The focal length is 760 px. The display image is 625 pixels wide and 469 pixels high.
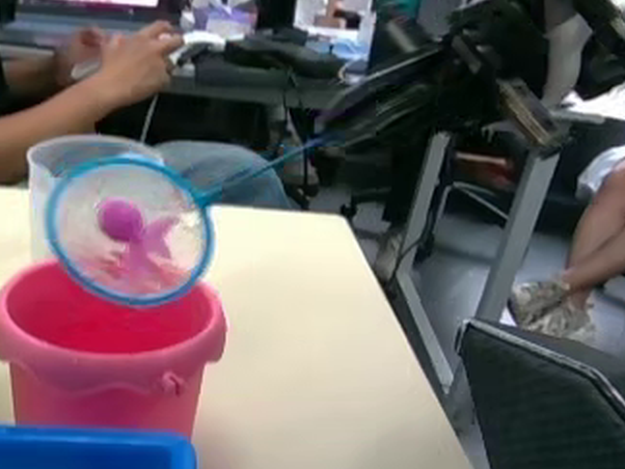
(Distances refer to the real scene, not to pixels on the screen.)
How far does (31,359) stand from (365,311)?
1.076 feet

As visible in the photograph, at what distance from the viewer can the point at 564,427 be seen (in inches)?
3.13

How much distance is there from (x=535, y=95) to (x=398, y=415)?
20.7cm

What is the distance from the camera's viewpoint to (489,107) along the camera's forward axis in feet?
1.276

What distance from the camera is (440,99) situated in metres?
0.384

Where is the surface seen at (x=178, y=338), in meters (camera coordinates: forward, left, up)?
(0.386, 0.070, -0.054)

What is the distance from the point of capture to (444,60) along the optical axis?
37.7 centimetres

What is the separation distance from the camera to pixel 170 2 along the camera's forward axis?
59.95 inches

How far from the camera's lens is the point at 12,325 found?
12.98 inches

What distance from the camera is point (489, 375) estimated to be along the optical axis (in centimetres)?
9.7

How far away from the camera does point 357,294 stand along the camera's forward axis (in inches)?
24.82

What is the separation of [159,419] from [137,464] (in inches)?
2.09

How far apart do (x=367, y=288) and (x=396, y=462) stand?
0.719 ft

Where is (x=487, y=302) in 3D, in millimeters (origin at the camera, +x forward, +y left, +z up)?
(1607, -346, -139)

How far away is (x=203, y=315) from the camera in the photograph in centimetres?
37.2

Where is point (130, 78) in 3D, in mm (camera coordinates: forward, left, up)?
(1049, 254, 217)
